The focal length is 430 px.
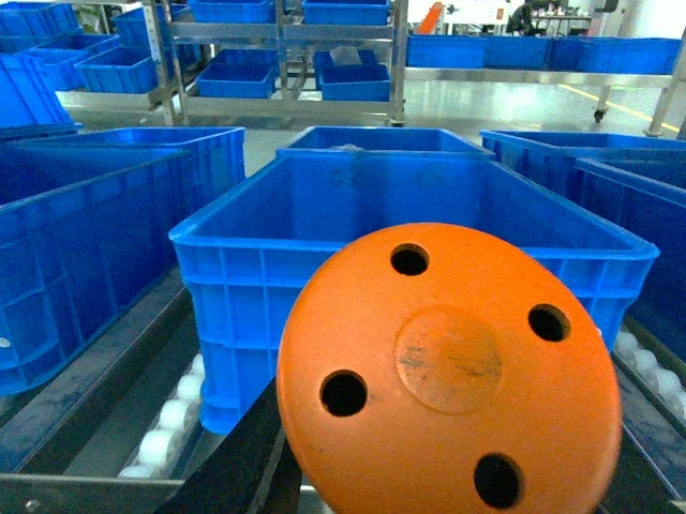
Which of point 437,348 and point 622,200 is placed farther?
point 622,200

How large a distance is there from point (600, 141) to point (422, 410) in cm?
124.3

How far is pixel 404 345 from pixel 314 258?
200mm

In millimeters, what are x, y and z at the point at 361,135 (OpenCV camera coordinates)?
(28, -335, 1087)

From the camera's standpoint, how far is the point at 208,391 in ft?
1.07

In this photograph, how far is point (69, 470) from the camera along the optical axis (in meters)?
0.32

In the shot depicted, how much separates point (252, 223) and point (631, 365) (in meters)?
0.43

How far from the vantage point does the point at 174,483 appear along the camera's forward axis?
281 millimetres

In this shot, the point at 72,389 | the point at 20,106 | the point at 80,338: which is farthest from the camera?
the point at 20,106

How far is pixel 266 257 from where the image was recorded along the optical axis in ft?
0.90

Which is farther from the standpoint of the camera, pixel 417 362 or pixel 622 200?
pixel 622 200

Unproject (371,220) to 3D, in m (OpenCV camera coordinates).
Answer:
(0.033, -0.075, 0.684)

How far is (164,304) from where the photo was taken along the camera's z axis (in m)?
0.49

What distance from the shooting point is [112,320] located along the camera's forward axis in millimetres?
481

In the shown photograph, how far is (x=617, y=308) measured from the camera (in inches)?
11.47

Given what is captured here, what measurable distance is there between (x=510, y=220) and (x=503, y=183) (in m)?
0.07

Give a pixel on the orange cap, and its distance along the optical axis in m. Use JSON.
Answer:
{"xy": [449, 391], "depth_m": 0.072}

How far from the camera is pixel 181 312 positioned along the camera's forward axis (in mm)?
522
